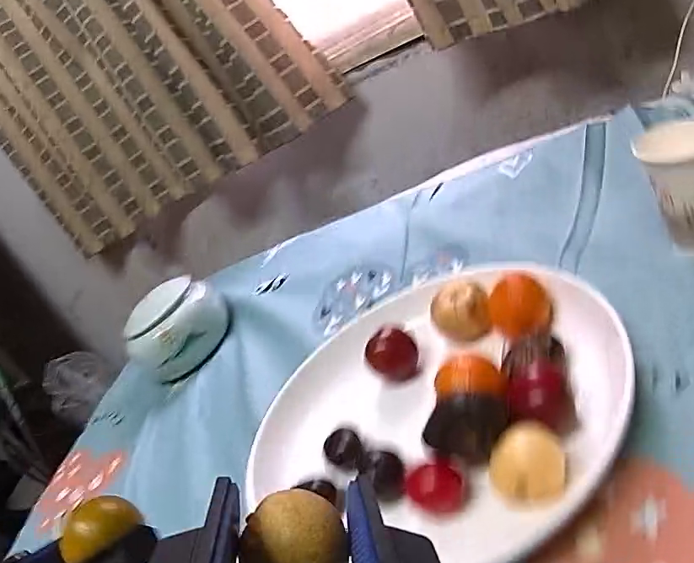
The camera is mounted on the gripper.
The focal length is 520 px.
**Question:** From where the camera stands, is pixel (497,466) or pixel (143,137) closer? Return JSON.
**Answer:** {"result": "pixel (497,466)"}

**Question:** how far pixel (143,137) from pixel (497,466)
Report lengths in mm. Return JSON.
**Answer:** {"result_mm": 1186}

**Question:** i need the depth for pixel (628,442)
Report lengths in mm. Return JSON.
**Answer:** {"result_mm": 238}

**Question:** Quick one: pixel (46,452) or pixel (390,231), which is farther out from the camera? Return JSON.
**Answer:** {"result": "pixel (46,452)"}

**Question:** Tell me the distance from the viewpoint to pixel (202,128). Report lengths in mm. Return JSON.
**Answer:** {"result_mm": 1038}

